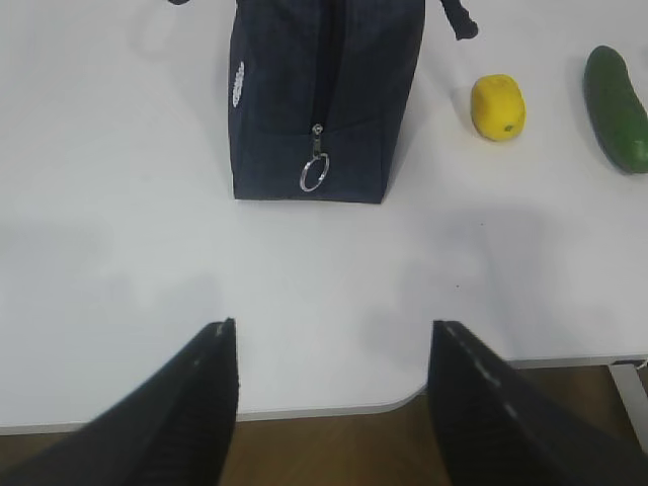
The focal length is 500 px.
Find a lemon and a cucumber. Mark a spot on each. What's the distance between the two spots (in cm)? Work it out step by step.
Lemon: at (499, 105), depth: about 46.4 cm
Cucumber: at (617, 96), depth: about 48.4 cm
Gap across the image: about 12.1 cm
Depth gap = 48.4 - 46.4 = 2.0 cm
Straight-line distance = sqrt(gap across the image^2 + depth gap^2) = sqrt(12.1^2 + 2.0^2) = 12.3 cm
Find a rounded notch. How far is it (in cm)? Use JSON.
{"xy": [405, 398], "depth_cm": 34.3}
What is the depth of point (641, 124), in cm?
45.7
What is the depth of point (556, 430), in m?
0.07
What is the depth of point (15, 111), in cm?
47.1
